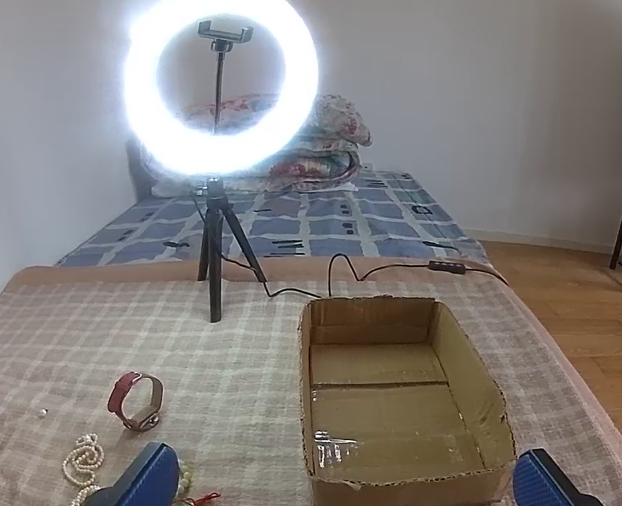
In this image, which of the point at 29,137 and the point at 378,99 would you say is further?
the point at 378,99

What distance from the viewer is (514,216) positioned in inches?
71.99

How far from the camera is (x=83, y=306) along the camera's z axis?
0.60 m

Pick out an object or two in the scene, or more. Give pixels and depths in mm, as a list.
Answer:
- shallow cardboard box (405,489): 242 mm

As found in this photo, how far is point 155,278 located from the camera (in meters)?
0.69

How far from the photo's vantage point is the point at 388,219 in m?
1.08

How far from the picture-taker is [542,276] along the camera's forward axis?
1.52m

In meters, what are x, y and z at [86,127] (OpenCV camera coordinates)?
(-0.617, -0.371, 0.966)

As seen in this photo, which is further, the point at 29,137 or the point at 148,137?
the point at 29,137

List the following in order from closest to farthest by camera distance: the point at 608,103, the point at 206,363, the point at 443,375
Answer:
1. the point at 443,375
2. the point at 206,363
3. the point at 608,103

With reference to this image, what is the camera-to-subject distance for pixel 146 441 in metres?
0.35

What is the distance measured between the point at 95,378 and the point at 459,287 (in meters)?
0.57

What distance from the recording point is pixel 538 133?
5.454ft

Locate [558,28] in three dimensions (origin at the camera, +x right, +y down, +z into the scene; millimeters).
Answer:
(1107, -1132, 1446)

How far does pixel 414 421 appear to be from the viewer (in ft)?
1.20

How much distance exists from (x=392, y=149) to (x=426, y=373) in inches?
57.59

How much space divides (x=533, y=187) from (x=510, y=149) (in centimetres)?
23.1

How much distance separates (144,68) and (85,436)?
464mm
